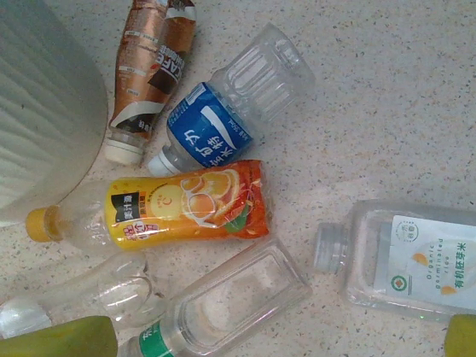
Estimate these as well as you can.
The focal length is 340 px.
If the blue label at [203, 127] and the white label at [455, 265] traded places, would the blue label at [203, 127] then be on the left or right of the white label at [455, 265] in the photo? right
If this photo were rotated 90 degrees clockwise, would the white label at [455, 265] be below or above the orange label at [211, 202]? below
